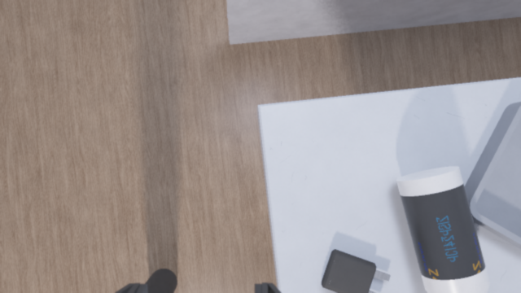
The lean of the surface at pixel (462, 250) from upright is 89°.
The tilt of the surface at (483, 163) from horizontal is 90°.
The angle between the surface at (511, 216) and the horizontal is 0°.
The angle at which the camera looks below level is 86°.
